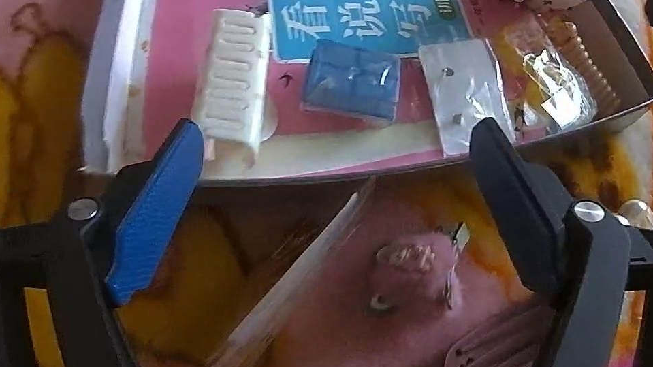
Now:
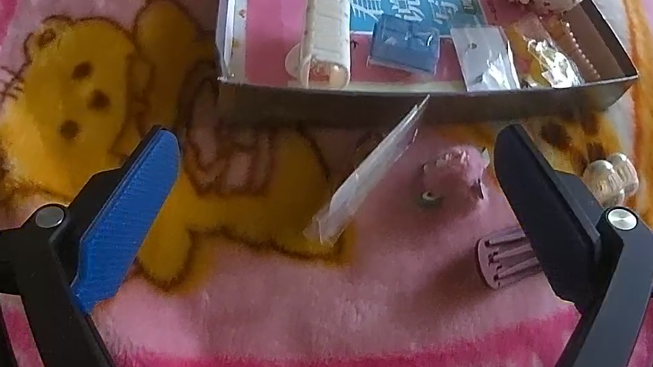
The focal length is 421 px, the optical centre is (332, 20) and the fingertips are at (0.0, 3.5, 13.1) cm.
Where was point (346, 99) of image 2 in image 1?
[253, 189]
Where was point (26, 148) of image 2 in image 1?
out of view
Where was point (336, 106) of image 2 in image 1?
[243, 193]
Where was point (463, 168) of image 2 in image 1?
[424, 275]
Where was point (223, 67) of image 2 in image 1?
[88, 150]
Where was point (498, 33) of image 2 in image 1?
[482, 49]
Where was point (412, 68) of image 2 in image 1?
[362, 114]
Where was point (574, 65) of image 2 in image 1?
[583, 81]
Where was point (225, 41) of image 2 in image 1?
[108, 99]
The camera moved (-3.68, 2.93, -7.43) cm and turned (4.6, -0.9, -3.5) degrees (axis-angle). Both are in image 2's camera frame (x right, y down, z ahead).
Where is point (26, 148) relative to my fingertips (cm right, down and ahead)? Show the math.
Same point in image 1: out of view, so can't triangulate
Depth ≈ 16.6 cm
Right of the camera ≈ -15.8 cm
Down from the camera ≈ 6.6 cm
From the fingertips = (right, down, depth) - fingertips = (-15.8, 6.6, 16.6) - (0.0, 3.5, 13.1) = (-15.8, 3.1, 3.5) cm
Would the fingertips close on that exact spot? no
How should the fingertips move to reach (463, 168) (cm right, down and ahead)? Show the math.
Same point in image 1: (424, 275)
Lens distortion: too large to triangulate
Depth ≈ 19.4 cm
Right of the camera ≈ 6.5 cm
Down from the camera ≈ 7.4 cm
From the fingertips = (right, down, depth) - fingertips = (6.5, 7.4, 19.4) - (0.0, 3.5, 13.1) = (6.5, 3.9, 6.3) cm
Would the fingertips close on that exact spot? no
